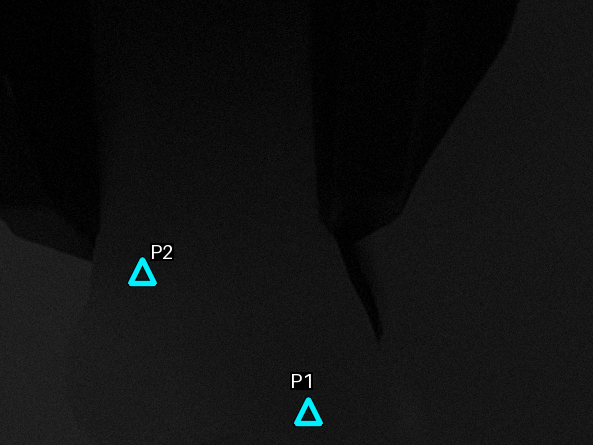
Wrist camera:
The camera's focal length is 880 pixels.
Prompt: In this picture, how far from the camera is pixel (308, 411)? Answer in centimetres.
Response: 8.9

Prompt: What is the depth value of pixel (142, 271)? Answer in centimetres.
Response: 8.8

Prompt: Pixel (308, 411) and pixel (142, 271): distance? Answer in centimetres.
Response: 2.2

